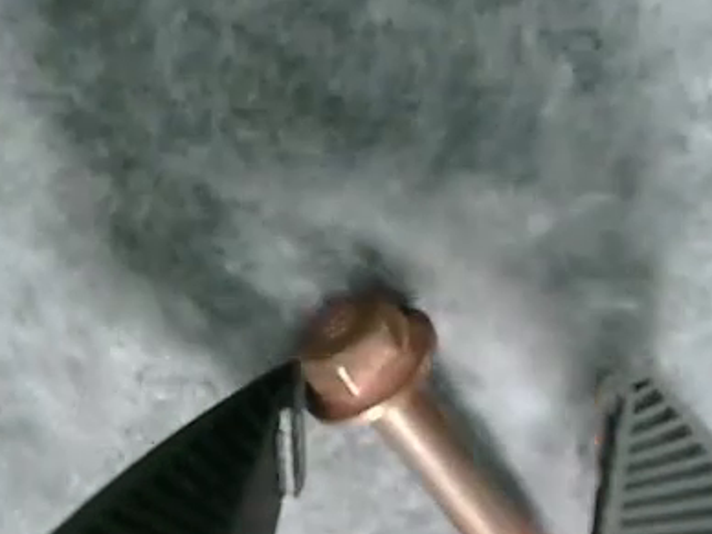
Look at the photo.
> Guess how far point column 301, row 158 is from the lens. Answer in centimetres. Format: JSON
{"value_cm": 11.3}
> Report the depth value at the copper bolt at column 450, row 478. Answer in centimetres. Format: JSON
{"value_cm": 12.7}
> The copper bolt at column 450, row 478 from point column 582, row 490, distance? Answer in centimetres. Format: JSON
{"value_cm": 2.8}
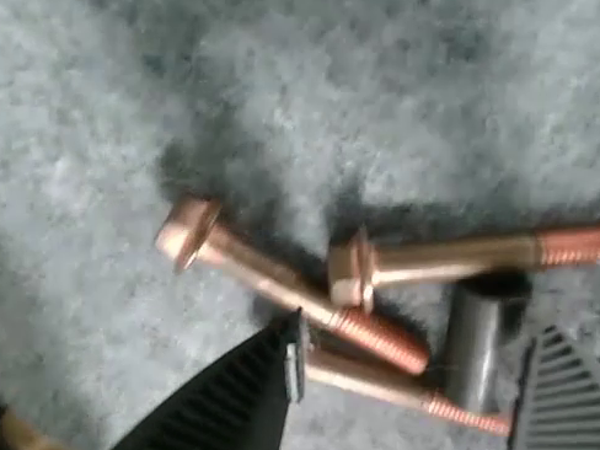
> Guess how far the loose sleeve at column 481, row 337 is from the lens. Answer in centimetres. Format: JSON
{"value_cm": 13.1}
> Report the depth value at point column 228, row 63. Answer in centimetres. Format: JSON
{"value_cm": 12.4}
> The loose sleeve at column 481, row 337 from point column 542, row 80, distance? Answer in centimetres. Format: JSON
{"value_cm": 6.0}
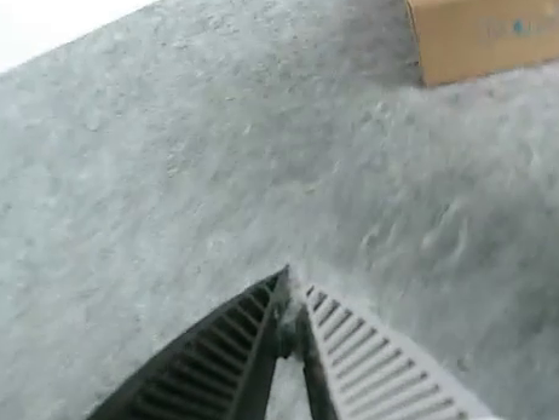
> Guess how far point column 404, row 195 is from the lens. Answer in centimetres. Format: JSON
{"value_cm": 23.6}
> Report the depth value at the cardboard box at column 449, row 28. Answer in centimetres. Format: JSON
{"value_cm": 23.2}
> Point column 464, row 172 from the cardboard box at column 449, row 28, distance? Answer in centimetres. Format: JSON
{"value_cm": 6.3}
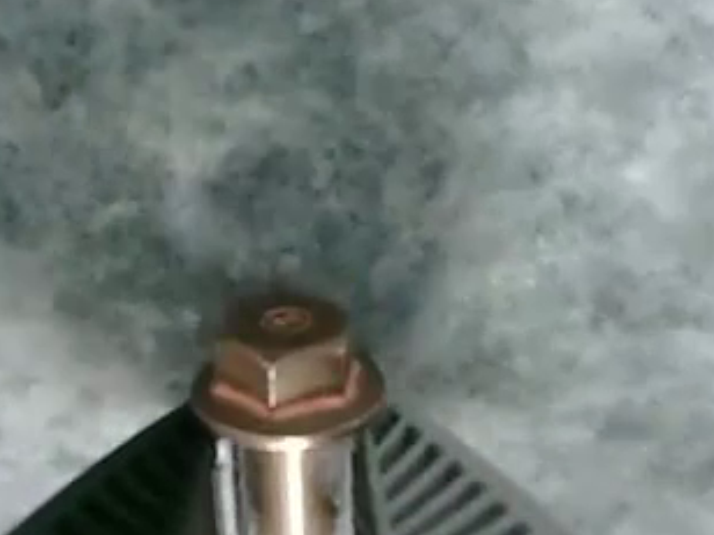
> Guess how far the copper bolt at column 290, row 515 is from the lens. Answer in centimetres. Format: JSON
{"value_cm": 11.7}
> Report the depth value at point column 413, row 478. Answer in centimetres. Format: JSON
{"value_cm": 10.9}
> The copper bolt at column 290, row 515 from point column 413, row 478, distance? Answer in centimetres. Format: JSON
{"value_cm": 1.6}
